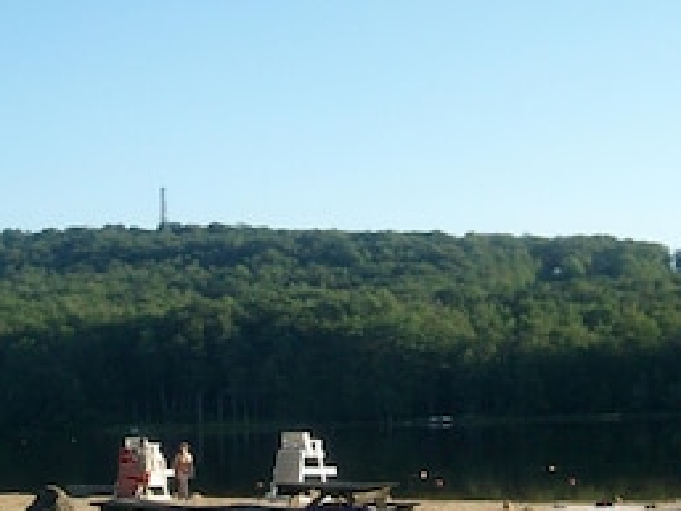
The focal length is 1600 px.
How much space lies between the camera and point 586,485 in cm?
4668

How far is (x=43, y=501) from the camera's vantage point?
22.5m

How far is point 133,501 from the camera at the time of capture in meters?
17.1

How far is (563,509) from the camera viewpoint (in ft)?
101

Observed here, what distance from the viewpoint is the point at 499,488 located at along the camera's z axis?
4589cm
